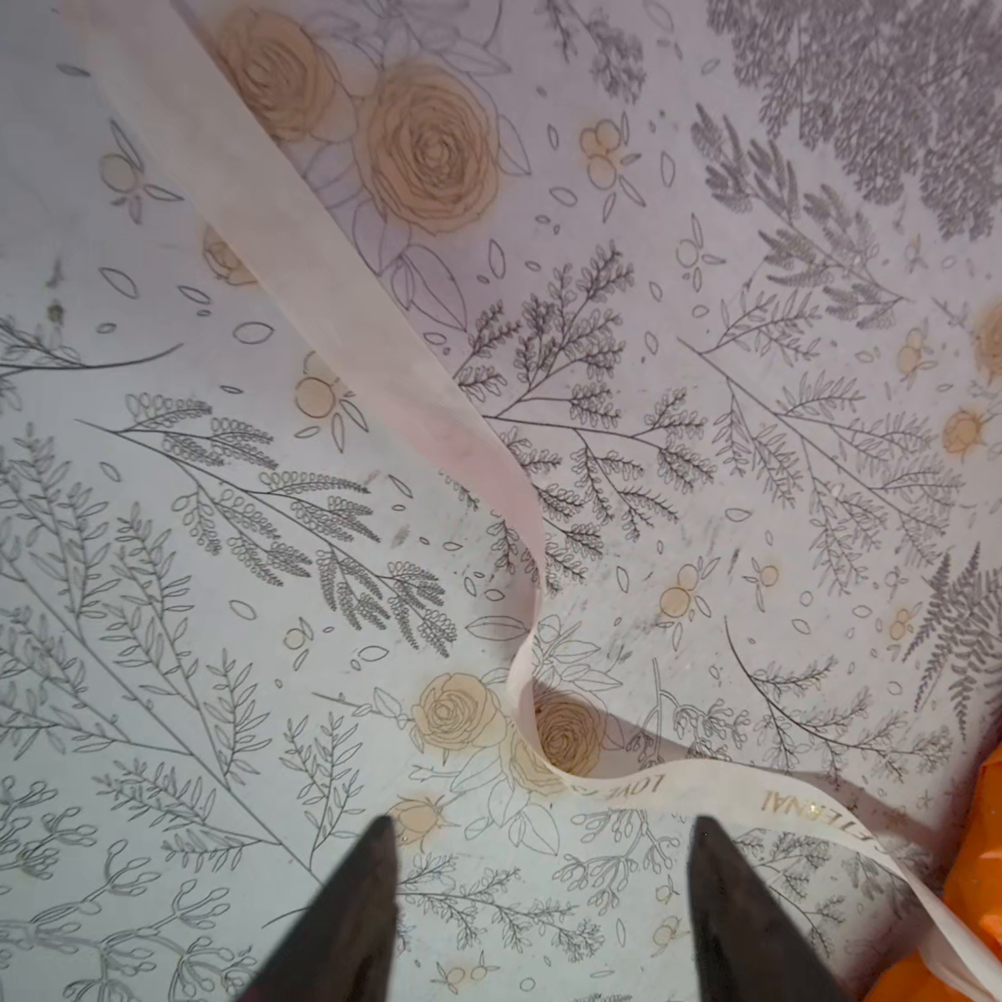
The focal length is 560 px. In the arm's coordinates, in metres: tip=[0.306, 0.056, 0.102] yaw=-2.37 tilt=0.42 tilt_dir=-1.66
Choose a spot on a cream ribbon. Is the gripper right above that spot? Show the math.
Cream ribbon: pixel (155, 71)
Where the gripper would land: (445, 633)
Offset right in the picture: about -0.063 m
Offset up in the picture: about 0.143 m
Picture right, in the arm's axes = (cos(yaw), sin(yaw)) = (cos(-2.37), sin(-2.37)) = (-0.717, -0.697)
Picture up, in the arm's axes = (-sin(yaw), cos(yaw)) = (0.697, -0.717)
Move = offset right * picture right + offset up * picture up = -0.063 * (-0.717, -0.697) + 0.143 * (0.697, -0.717) = (0.145, -0.059) m
Goal = tip + move = (0.306, 0.056) + (0.145, -0.059) = (0.451, -0.003) m
Distance to move = sqrt(0.145^2 + (-0.059)^2) = 0.157 m
Lined up (within 0.02 m)? 0.157 >= 0.02, so no
